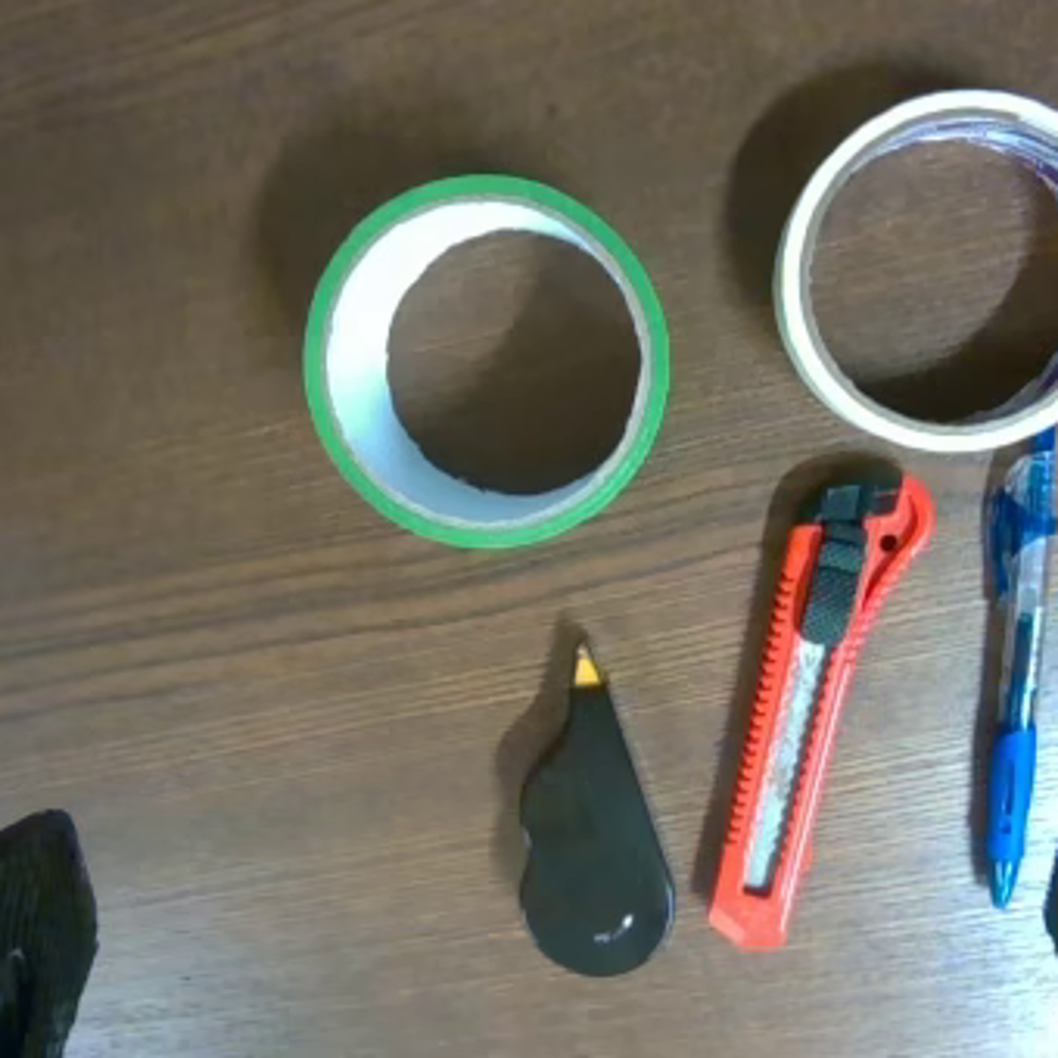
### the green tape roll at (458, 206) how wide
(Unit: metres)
Roughly 0.088 metres.

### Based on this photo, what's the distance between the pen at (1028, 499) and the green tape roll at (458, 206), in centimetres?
Around 17.3 centimetres.

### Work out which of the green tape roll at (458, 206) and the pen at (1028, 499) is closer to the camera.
Should be the green tape roll.

